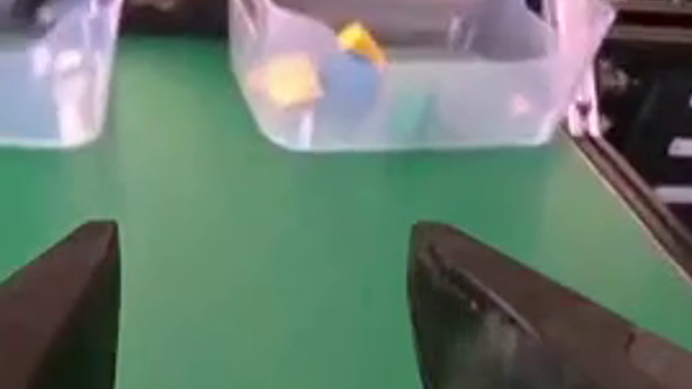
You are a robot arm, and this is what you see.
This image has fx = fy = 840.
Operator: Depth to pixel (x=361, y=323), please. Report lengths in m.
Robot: Around 0.357 m.
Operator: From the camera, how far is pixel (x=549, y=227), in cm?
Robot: It's roughly 44.2 cm from the lens.
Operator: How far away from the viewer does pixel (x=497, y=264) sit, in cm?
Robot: It's roughly 9.7 cm from the lens.
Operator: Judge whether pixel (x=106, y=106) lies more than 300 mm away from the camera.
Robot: yes
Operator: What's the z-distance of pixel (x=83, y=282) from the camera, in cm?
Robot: Depth: 8.2 cm.
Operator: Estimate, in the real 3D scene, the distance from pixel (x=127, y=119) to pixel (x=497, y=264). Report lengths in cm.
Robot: It comes to 38.3 cm.
